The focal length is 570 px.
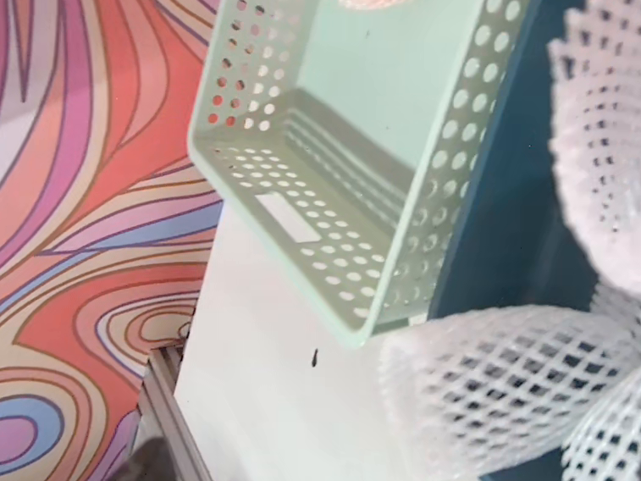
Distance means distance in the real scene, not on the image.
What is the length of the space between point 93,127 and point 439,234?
16.73 inches

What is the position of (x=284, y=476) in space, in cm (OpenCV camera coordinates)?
(-2.3, 17.5, 51.4)

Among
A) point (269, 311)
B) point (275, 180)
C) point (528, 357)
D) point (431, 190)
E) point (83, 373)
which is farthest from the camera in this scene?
point (83, 373)

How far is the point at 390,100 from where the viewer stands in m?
0.400

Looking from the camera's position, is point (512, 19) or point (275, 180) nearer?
point (512, 19)

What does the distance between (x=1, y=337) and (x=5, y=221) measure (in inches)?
4.79

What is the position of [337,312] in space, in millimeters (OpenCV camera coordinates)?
(11, 33, 315)

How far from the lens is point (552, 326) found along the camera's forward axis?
0.234 m

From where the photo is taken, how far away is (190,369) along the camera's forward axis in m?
0.668

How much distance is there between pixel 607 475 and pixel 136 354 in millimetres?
633

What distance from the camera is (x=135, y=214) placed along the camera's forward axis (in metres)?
0.657

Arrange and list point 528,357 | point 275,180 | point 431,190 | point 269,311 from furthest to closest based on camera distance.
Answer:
point 269,311, point 275,180, point 431,190, point 528,357

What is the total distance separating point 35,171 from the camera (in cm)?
58.7

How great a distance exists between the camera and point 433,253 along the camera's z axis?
11.36 inches

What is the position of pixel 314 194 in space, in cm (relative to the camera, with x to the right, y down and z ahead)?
(-0.2, -3.5, 44.3)

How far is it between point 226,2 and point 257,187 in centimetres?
13.6

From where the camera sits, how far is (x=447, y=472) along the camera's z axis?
0.796 ft

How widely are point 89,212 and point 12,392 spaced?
201 mm

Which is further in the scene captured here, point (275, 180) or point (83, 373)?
point (83, 373)

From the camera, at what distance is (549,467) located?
0.254 metres

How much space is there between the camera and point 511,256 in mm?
285

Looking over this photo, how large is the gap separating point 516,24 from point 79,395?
0.656 m

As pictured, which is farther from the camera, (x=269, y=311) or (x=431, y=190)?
(x=269, y=311)
